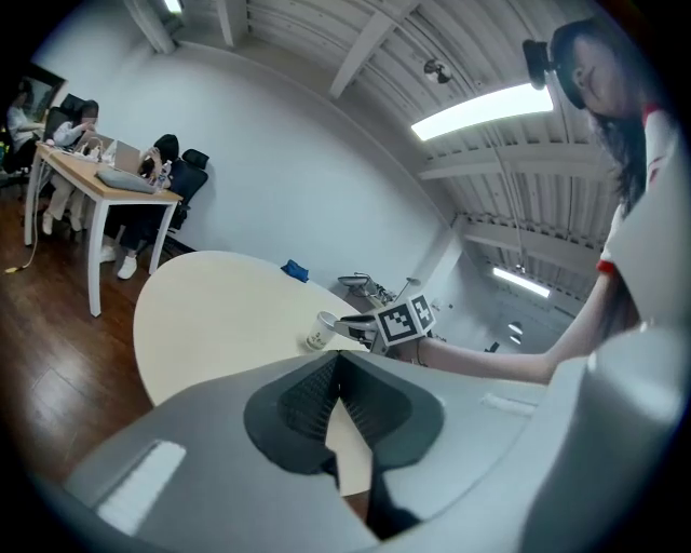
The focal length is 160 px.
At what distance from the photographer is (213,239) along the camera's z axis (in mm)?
1612

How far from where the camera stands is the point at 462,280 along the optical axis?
344.8 cm

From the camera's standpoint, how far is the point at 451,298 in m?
3.509

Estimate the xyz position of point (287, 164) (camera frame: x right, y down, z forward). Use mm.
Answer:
(-649, -1282, 1628)

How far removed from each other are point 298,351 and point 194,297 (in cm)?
27.6

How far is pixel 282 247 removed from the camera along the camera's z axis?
1.926 meters

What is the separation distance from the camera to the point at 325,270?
219.9 cm

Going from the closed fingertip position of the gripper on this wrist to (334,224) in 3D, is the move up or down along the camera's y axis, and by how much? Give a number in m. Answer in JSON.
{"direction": "up", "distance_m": 0.710}

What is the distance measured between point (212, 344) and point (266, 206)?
1862 millimetres

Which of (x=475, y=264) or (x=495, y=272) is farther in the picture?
(x=475, y=264)

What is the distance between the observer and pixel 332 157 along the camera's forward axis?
1.753 metres

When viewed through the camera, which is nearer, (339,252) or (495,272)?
(339,252)

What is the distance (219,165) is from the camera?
4.466 feet

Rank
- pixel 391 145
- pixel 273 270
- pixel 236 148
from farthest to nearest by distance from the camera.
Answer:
pixel 391 145, pixel 236 148, pixel 273 270

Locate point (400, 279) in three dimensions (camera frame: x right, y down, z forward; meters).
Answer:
(0.961, 0.073, 2.696)

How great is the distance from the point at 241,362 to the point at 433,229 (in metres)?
3.156

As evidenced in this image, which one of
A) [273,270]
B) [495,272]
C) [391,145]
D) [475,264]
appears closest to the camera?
[273,270]

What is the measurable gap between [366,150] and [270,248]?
5.886 feet

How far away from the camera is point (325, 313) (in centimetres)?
43.5

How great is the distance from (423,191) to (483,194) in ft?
3.151

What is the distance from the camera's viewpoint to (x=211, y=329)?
257 mm

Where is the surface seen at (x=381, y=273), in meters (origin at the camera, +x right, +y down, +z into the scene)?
(0.598, -0.018, 2.528)

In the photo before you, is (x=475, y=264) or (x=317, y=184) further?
(x=475, y=264)

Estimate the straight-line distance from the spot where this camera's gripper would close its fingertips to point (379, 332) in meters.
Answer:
0.181

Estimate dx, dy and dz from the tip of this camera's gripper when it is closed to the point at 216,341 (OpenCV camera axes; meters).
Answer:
(-0.242, 0.070, 0.133)

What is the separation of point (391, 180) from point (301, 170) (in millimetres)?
1252

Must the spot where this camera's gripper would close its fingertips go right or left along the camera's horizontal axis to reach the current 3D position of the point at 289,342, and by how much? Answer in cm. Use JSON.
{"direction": "left", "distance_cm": 14.2}
